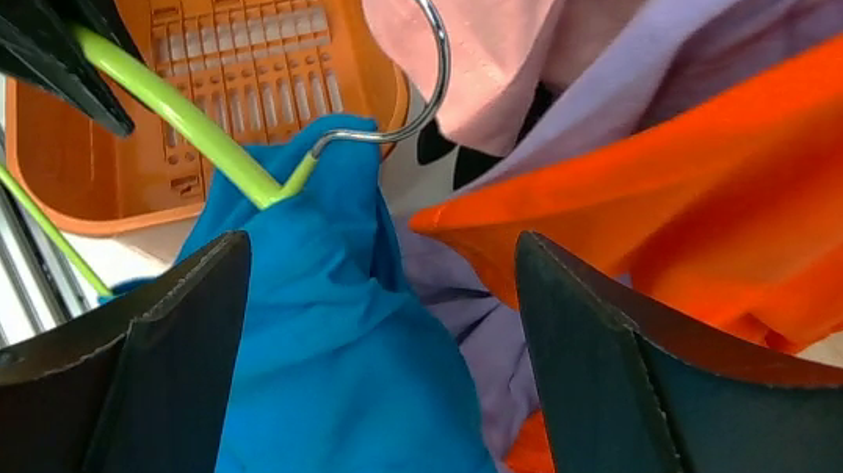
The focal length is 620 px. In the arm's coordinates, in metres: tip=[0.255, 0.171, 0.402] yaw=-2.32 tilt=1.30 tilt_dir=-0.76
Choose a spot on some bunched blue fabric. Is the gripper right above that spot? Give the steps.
Bunched blue fabric: pixel (334, 362)
Spot straight below the gripper: (381, 289)
Error right in the image ≈ -0.014 m
Error up in the image ≈ -0.020 m
Image right, in the arm's axes = (cos(yaw), sin(yaw)) = (cos(-2.32), sin(-2.32)) = (-0.681, -0.732)
Image up, in the arm's axes = (-sin(yaw), cos(yaw)) = (0.732, -0.681)
Move = error right · image right + error up · image up = -0.014 · (-0.681, -0.732) + (-0.020) · (0.732, -0.681) = (-0.005, 0.024) m
Target = tip + move = (0.255, 0.171) + (-0.005, 0.024) = (0.250, 0.195) m
Distance to move = √((-0.005)² + 0.024²) = 0.025 m
Lined up (within 0.02 m)? 0.025 ≥ 0.02, so no
